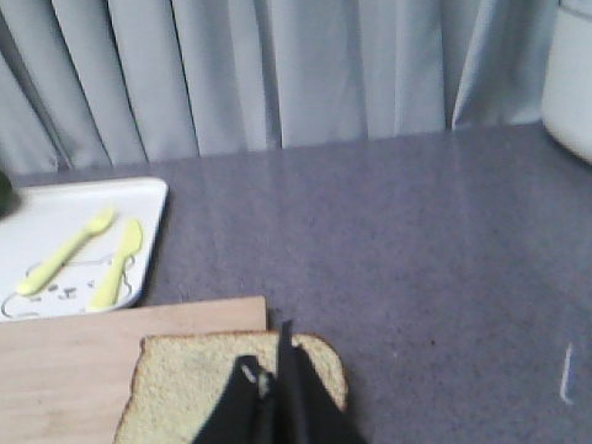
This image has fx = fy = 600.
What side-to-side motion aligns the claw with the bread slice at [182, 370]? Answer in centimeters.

left by 5.8 centimeters

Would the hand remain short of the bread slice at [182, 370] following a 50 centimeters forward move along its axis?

nope

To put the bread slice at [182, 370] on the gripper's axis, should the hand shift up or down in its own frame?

down

